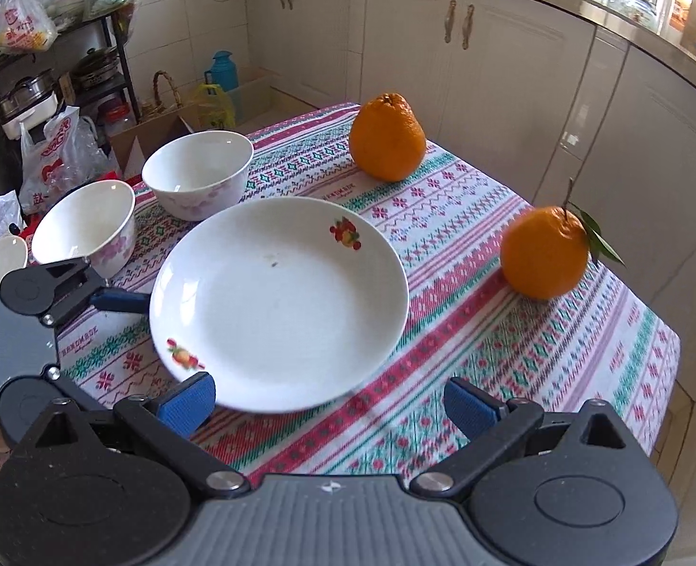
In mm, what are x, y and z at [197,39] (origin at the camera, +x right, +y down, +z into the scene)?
(-719, -1208, 1333)

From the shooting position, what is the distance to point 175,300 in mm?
242

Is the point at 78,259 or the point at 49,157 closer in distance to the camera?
the point at 78,259

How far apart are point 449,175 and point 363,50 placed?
0.99 m

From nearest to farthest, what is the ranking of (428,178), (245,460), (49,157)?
1. (245,460)
2. (428,178)
3. (49,157)

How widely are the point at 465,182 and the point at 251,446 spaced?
0.35 meters

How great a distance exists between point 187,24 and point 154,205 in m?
1.58

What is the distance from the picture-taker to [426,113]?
3.477ft

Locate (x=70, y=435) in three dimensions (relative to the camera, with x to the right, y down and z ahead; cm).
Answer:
(-7.0, 3.8, 6.4)

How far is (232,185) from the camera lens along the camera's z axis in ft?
0.96

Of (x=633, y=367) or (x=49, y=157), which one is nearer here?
(x=633, y=367)

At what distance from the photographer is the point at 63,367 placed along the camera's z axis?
216 mm

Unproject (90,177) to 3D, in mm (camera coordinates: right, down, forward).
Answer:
(-868, -372, 941)

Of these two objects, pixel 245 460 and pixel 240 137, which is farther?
pixel 240 137

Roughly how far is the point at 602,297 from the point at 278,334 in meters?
0.32

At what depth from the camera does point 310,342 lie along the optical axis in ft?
0.82

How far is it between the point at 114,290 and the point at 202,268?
0.08 metres

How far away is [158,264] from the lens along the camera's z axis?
287mm

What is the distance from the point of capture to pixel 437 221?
0.34 metres

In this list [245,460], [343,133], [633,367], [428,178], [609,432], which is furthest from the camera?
[343,133]

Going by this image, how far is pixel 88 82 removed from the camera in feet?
3.25

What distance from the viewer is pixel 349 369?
0.22 m

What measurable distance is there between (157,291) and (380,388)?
17.3 centimetres
